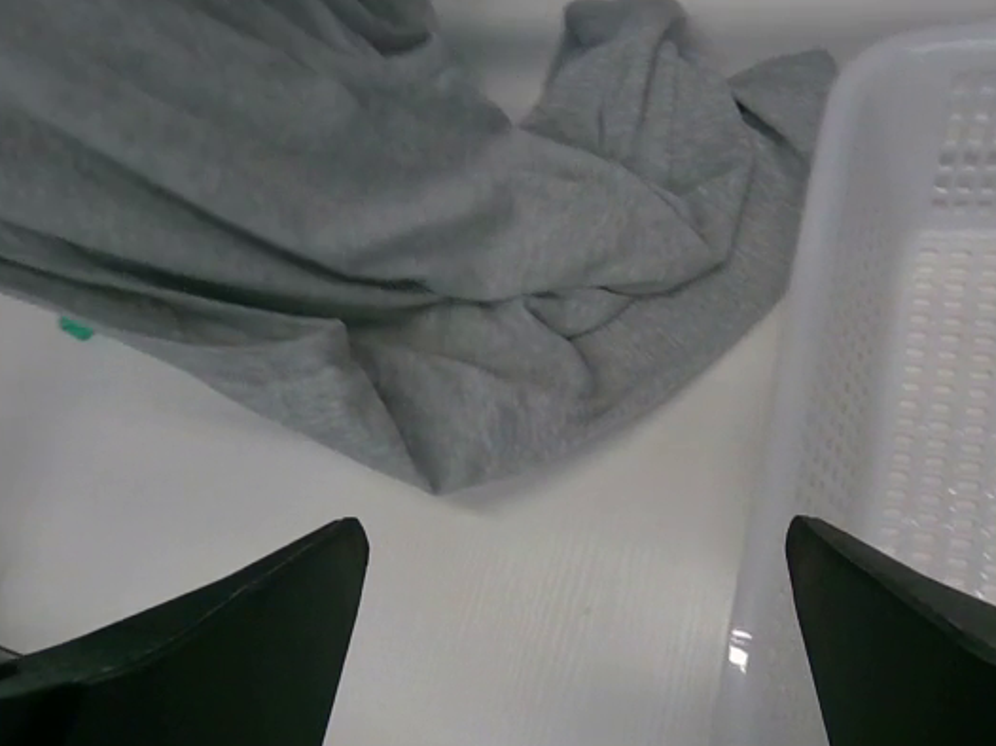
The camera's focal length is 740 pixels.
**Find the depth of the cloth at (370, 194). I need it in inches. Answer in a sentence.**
The z-distance from the camera to the cloth is 17.0 in.

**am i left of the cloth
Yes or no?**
no

